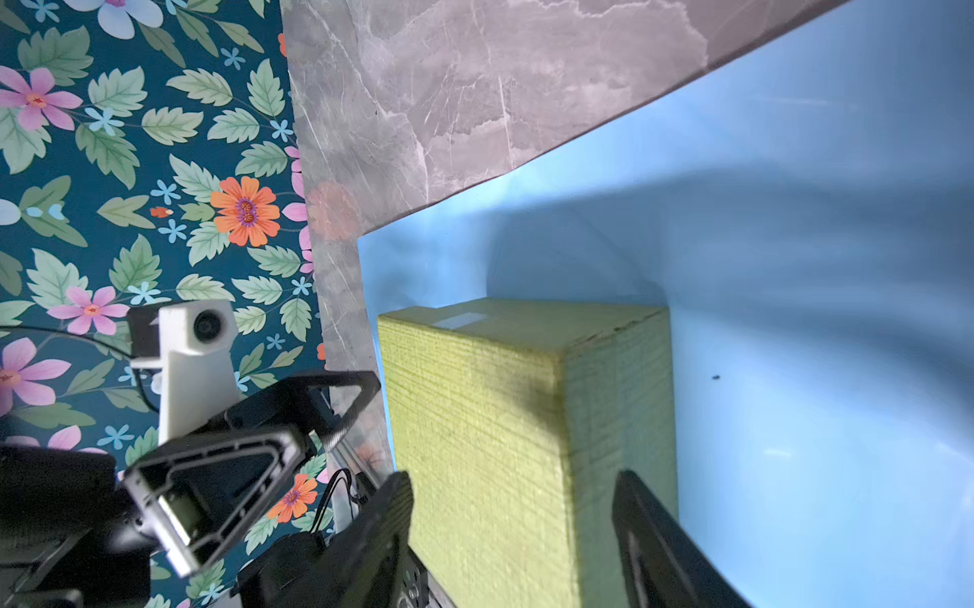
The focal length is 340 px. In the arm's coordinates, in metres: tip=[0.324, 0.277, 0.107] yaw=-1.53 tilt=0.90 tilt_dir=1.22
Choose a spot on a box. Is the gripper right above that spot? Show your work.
Box: pixel (485, 421)
Going straight down, the gripper lands at: (540, 466)
Offset right in the picture: about -0.025 m
Offset up in the picture: about 0.004 m
Picture right, in the arm's axes = (cos(yaw), sin(yaw)) = (cos(-1.53), sin(-1.53)) = (0.041, -0.999)
Picture up, in the arm's axes = (-sin(yaw), cos(yaw)) = (0.999, 0.041)
Move = offset right * picture right + offset up * picture up = -0.025 * (0.041, -0.999) + 0.004 * (0.999, 0.041) = (0.003, 0.025) m
New position = tip + move = (0.324, 0.277) + (0.003, 0.025) = (0.327, 0.302) m
Distance to move = sqrt(0.003^2 + 0.025^2) = 0.025 m
Lined up (within 0.02 m)? 0.025 >= 0.02, so no
